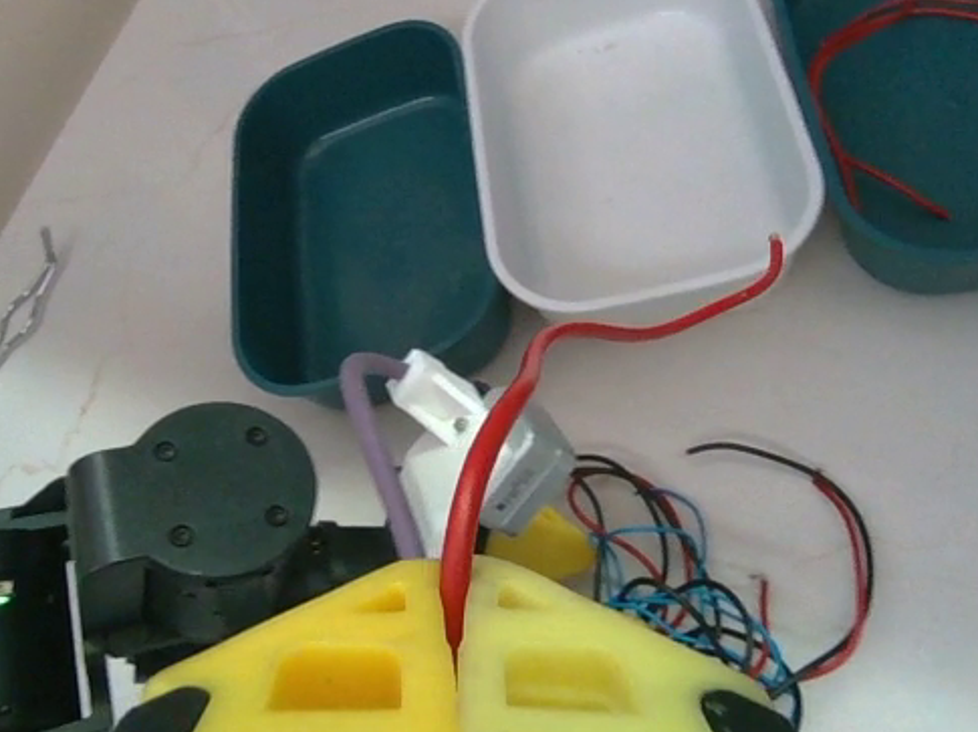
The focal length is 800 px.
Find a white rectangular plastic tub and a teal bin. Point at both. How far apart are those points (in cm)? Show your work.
White rectangular plastic tub: at (642, 146), depth ~ 48.0 cm
Teal bin: at (359, 257), depth ~ 52.8 cm
Difference in the image plane ~ 18.7 cm
Depth difference = 52.8 - 48.0 = 4.8 cm
Straight-line distance = sqrt(difference in the image plane**2 + depth difference**2) = sqrt(18.7**2 + 4.8**2) = 19.3 cm
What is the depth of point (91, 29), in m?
0.804
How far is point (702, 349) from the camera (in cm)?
41.9
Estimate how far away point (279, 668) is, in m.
0.069
